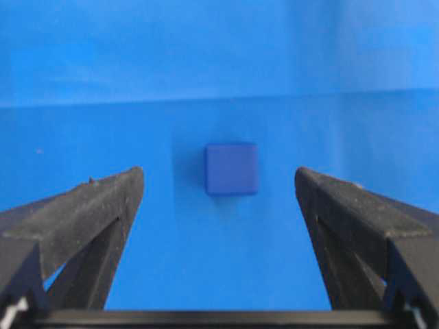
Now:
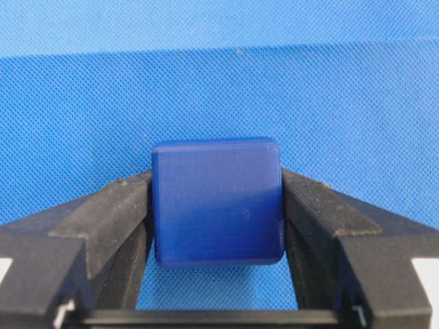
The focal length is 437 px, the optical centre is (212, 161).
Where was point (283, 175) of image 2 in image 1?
moved
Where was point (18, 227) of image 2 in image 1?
on the gripper
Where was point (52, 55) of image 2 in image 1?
[140, 102]
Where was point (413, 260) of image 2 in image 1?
moved
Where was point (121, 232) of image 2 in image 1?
on the gripper
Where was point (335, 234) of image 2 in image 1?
on the gripper
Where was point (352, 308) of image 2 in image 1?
on the gripper
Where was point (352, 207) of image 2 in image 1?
on the gripper
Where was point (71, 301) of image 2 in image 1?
on the gripper
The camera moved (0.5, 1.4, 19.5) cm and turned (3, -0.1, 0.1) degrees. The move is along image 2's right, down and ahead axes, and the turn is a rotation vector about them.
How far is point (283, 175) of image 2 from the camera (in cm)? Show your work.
Same point in image 1: it moved, so can't triangulate
Depth: about 15.0 cm
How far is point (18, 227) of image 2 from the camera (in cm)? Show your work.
Same point in image 1: it moves with the camera, so can't triangulate
Depth: about 9.9 cm
